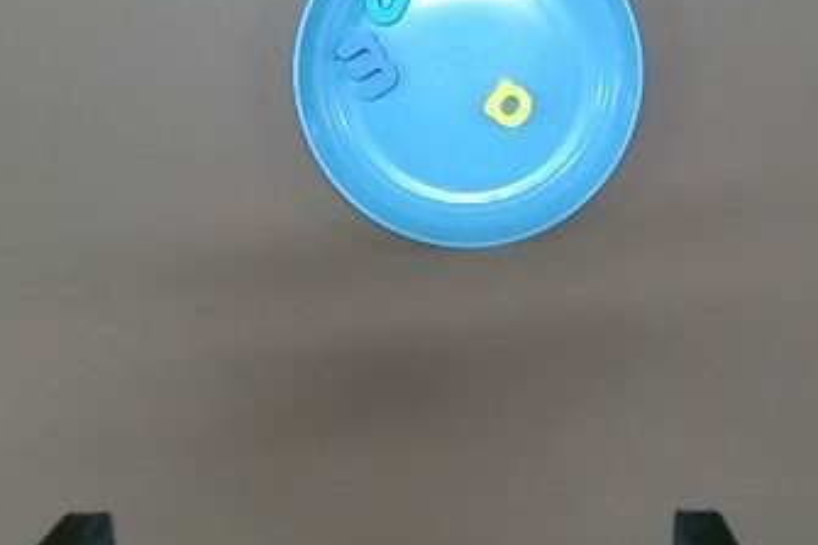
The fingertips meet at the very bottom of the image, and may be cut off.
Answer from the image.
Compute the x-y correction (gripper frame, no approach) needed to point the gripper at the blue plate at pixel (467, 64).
1.6 cm right, then 9.2 cm up.
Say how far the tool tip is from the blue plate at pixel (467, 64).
~40.7 cm.
